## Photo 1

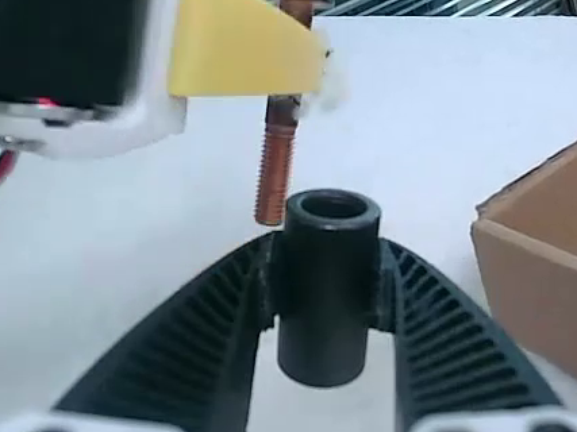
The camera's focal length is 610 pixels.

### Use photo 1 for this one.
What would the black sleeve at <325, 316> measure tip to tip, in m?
0.039 m

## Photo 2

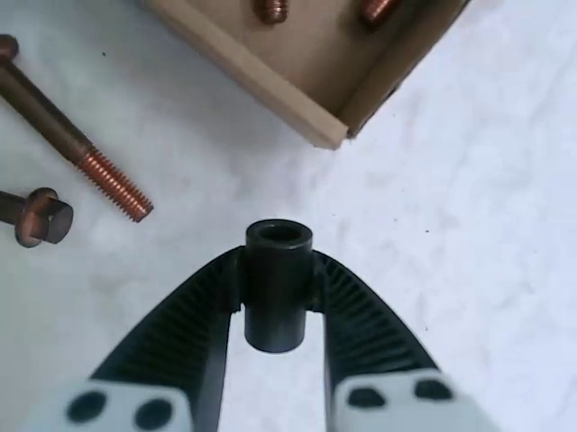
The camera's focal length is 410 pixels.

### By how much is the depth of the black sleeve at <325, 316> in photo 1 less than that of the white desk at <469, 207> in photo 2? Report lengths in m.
0.039 m

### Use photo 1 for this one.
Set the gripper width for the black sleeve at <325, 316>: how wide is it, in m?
0.021 m

